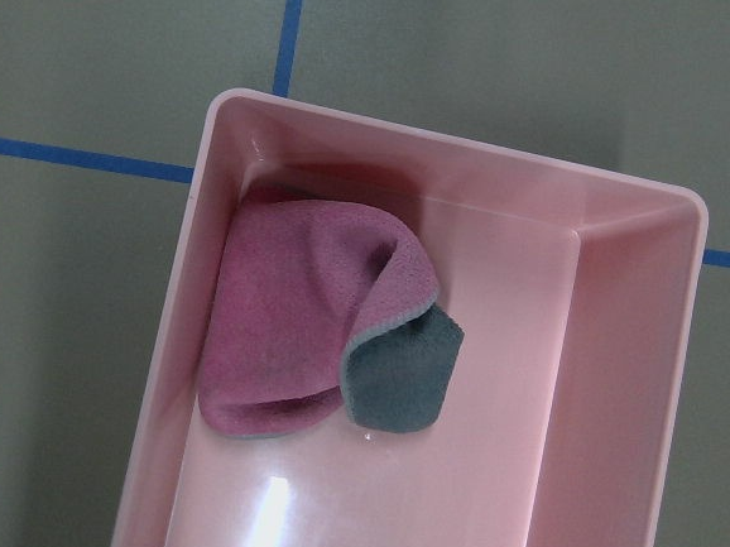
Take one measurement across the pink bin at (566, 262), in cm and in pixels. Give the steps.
Physical span: about 24.9 cm
Edges: (161, 323), (670, 434)
Span in pixels = sqrt((670 - 161)^2 + (434 - 323)^2) = 521 px
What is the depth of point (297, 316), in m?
0.335
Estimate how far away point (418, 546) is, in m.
0.364
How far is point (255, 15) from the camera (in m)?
0.374
